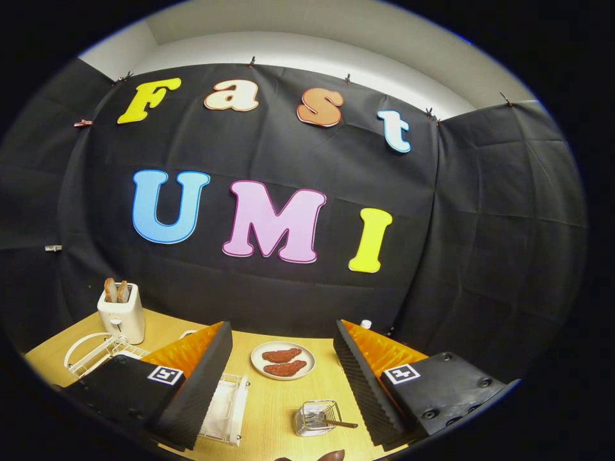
[request] What is the depth value of the surface at (x=266, y=259) in centimeters? Return JSON.
[reply] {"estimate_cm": 71.6}
[request] Could you check if the surface at (x=182, y=289) is closer to the camera than 30 centimetres? Return JSON.
[reply] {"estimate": false}
[request] Give an estimate of the distance between the surface at (x=330, y=225) and the surface at (x=127, y=133). Give it in centimeters. Return JSON.
[reply] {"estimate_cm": 97.4}
[request] Compute the depth of the surface at (x=127, y=133) in camera coordinates. Give it in centimeters. Return JSON.
[reply] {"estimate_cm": 53.5}
[request] Depth of the surface at (x=419, y=214) from the viewer in centimeters? Return JSON.
[reply] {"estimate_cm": 86.9}
[request] Say how far the surface at (x=441, y=235) is from the surface at (x=419, y=214). Give it in centimeters. Return JSON.
[reply] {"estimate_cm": 16.7}
